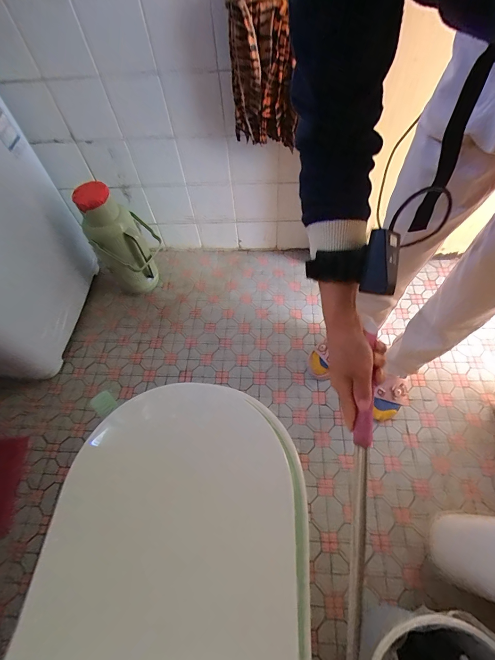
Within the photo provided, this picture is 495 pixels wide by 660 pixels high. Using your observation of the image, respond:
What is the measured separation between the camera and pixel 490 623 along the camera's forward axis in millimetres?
646

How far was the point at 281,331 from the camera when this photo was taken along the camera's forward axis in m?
1.06

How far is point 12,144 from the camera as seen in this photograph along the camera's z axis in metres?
0.79

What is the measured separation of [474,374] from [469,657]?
0.67 metres

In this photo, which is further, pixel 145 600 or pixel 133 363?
pixel 133 363

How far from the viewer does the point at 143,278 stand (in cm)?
111.7

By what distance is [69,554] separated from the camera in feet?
1.42

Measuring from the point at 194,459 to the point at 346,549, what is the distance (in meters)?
0.51

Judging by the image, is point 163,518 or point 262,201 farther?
point 262,201

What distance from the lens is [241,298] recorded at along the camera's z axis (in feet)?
3.75

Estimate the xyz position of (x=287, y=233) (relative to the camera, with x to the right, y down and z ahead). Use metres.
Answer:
(0.151, -0.360, 1.164)

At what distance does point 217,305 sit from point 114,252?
0.38 meters

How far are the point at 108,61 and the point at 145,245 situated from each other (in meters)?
0.48

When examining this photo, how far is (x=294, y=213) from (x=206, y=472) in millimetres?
893

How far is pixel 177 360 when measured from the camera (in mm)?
1030

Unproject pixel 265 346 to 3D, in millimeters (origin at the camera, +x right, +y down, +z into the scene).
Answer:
(61, 56, 1039)

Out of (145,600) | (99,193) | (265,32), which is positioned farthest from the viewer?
(99,193)

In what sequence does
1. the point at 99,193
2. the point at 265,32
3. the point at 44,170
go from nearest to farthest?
1. the point at 265,32
2. the point at 99,193
3. the point at 44,170

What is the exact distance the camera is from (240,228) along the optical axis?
117.7 centimetres

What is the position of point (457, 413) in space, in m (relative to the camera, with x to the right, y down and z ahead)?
(0.601, 0.238, 0.890)

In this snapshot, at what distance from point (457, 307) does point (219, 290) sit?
77.6 cm

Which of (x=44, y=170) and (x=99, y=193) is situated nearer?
(x=99, y=193)

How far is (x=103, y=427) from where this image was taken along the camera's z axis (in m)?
0.51
